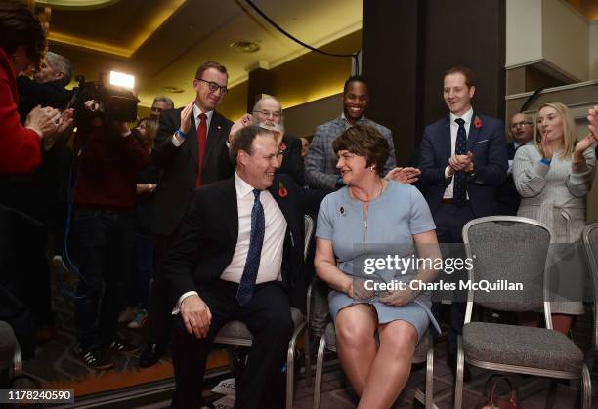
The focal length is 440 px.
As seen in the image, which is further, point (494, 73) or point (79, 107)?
point (494, 73)

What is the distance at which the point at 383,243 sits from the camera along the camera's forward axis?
1830 millimetres

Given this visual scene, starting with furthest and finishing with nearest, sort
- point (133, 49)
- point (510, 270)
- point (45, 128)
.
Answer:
point (133, 49)
point (510, 270)
point (45, 128)

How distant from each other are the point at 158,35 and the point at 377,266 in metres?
7.10

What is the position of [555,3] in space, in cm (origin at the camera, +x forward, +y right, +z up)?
(424, 248, 195)

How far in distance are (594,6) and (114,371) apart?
21.0 ft

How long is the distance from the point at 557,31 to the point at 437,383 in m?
3.70

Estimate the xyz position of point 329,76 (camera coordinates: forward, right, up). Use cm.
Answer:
(806, 57, 236)

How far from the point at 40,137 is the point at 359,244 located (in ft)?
4.24

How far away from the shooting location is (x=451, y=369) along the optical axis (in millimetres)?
2475

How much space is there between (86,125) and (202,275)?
1.15m

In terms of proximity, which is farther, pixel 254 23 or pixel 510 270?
pixel 254 23

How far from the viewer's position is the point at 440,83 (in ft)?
11.7

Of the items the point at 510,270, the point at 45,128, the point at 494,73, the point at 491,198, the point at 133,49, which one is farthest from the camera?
the point at 133,49

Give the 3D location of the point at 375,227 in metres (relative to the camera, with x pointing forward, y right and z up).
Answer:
(1.85, 0.32, -0.10)

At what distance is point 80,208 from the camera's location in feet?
7.84

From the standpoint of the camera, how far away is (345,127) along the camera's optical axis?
2801 millimetres

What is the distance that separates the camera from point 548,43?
4.04 meters

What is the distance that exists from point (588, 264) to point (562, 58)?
333 cm

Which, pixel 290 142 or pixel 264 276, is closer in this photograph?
pixel 264 276

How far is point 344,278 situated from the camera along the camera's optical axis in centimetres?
180

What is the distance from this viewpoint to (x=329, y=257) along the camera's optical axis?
193 cm

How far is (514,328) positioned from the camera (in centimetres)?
181
